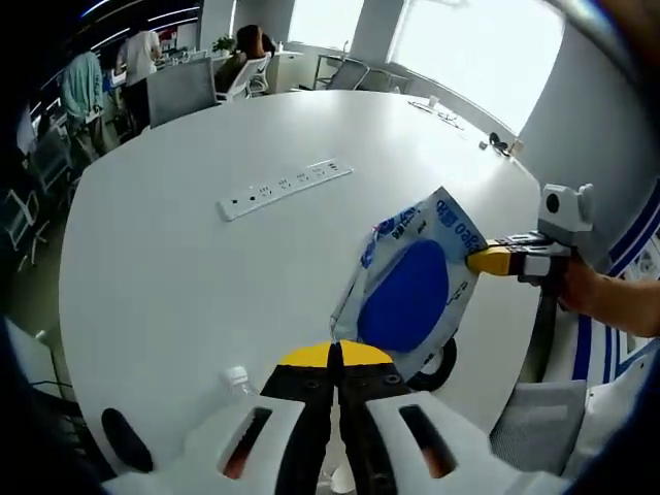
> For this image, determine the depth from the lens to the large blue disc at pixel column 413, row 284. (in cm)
18.0 centimeters.
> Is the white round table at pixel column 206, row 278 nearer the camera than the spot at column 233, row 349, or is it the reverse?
The spot at column 233, row 349.
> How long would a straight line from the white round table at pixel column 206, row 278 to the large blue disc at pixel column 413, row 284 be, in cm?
26.4 centimeters.
